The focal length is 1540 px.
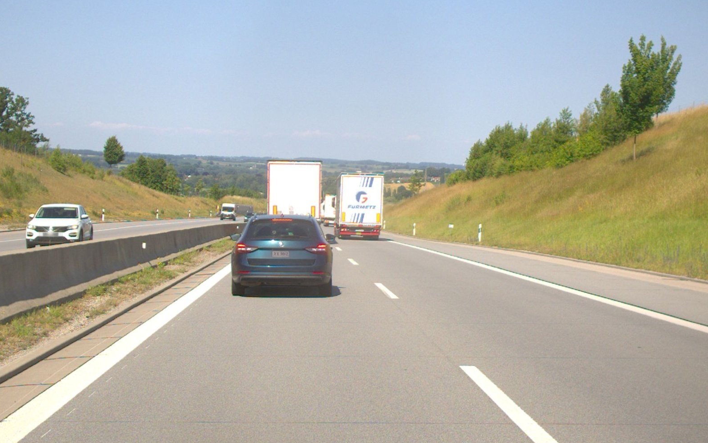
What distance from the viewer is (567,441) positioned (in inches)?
405

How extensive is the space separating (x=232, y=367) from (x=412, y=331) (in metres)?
4.88

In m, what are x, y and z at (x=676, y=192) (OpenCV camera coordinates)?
(12.39, -1.10, 59.36)

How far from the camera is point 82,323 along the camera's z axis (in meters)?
20.0

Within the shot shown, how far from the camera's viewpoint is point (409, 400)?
1243 cm

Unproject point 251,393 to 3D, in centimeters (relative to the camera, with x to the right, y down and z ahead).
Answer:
(-86, 143, 1283)

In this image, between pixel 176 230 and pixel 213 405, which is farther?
pixel 176 230

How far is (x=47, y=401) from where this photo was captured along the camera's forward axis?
477 inches

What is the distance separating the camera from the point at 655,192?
64.1 meters

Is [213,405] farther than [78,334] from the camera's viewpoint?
No

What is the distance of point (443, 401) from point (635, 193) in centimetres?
5779

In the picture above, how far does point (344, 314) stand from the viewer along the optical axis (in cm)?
2265

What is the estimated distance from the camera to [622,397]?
12732 mm

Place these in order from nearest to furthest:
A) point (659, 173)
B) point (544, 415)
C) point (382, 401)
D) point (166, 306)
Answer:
point (544, 415)
point (382, 401)
point (166, 306)
point (659, 173)

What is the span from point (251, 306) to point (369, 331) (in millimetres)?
5251

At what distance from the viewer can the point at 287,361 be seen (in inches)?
612

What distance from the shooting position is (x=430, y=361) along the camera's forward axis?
1573 cm

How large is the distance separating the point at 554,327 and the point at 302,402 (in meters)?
8.83

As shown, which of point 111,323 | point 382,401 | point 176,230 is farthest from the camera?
point 176,230

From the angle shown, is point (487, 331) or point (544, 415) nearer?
point (544, 415)

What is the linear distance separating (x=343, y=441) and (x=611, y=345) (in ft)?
27.3

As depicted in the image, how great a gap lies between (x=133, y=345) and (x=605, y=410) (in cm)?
677

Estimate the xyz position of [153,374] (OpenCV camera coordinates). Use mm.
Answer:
(-1850, 1403, 14164)
